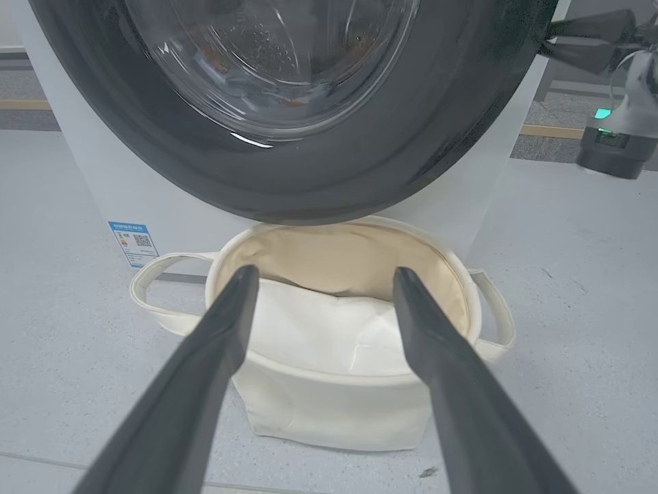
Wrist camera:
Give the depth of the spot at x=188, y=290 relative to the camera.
64.3 cm
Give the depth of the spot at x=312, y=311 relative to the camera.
49.2 cm
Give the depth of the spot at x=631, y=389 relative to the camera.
49.5 cm
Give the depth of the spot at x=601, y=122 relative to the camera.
22.3 cm
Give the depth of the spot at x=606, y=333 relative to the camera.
57.1 cm
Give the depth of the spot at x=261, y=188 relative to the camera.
42.2 cm
